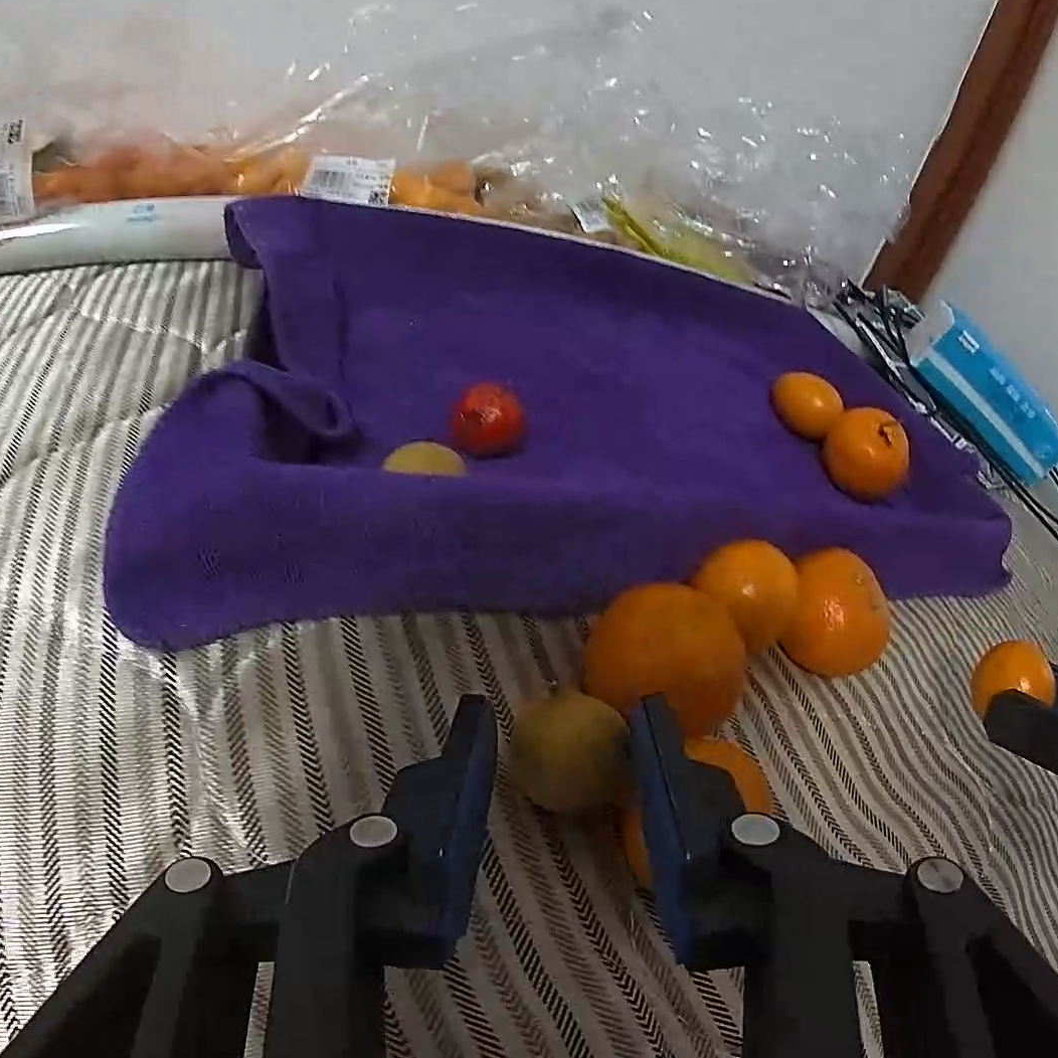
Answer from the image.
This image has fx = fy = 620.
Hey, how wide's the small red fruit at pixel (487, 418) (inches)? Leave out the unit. 0.9
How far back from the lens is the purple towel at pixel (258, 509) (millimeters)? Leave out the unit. 120
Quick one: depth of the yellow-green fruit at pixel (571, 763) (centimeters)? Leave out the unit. 11.8
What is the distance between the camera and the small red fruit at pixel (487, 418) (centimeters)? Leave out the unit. 19.1
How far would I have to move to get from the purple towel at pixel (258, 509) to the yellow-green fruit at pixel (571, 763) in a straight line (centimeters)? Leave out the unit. 8.4
